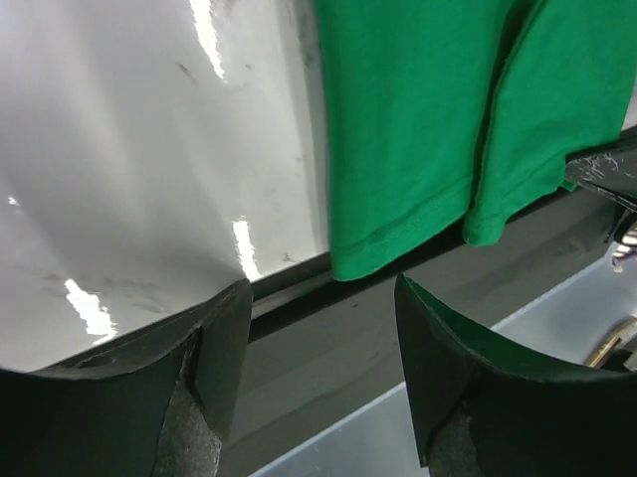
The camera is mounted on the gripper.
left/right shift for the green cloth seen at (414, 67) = Right: 1.2 inches
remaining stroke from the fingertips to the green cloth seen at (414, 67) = 1.7 inches
